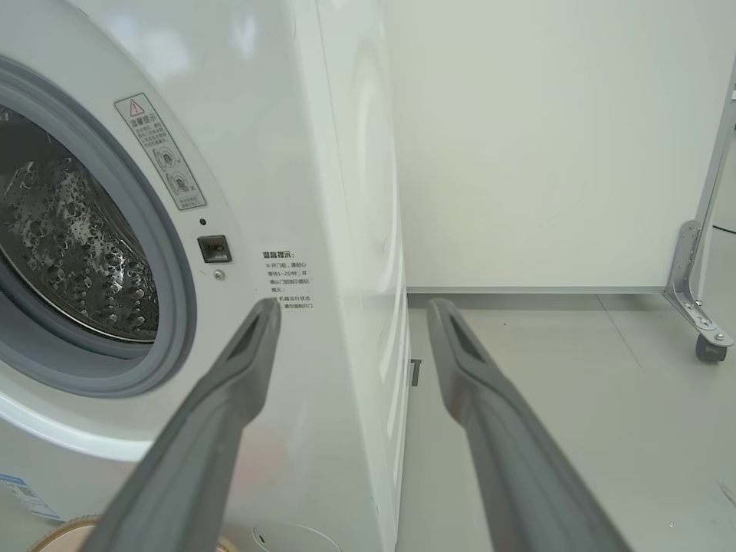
How far is pixel column 497, row 493 from me, looking through this camera?
Close to 6.5 cm.
Pick the nearer of pixel column 67, row 341 and pixel column 530, row 480.
Pixel column 530, row 480 is in front.
Distance of pixel column 312, row 424 from the lens?
It's 33.3 cm away.
Which is the far one, pixel column 191, row 59 or pixel column 620, row 184?
My answer is pixel column 620, row 184.
Next, the distance between pixel column 620, row 184 and pixel column 191, row 59.
That's roughly 87.5 cm.
is pixel column 260, row 263 closer than 10 cm to the camera
Answer yes or no.
No.
